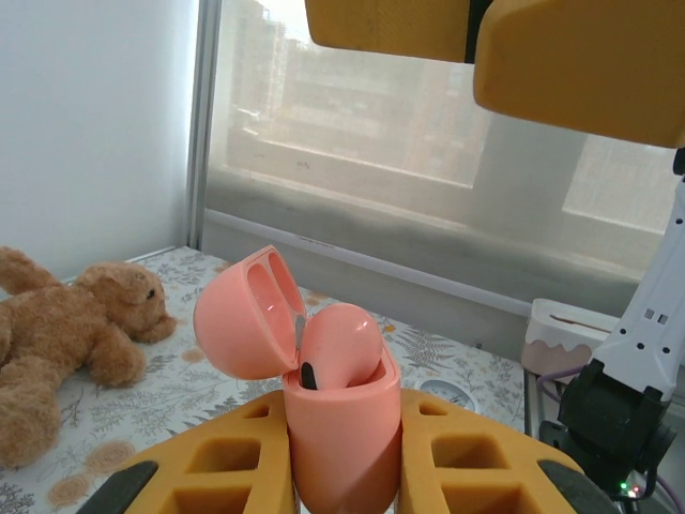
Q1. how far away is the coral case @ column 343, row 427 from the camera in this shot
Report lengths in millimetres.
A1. around 67 mm

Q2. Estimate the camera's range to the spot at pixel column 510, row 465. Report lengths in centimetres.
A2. around 6.2 cm

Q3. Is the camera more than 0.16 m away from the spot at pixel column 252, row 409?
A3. no

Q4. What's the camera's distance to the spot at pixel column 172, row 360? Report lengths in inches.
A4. around 21.2 in

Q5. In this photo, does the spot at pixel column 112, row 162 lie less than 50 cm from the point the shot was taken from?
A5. no

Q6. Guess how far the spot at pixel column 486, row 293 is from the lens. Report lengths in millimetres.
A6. around 797 mm

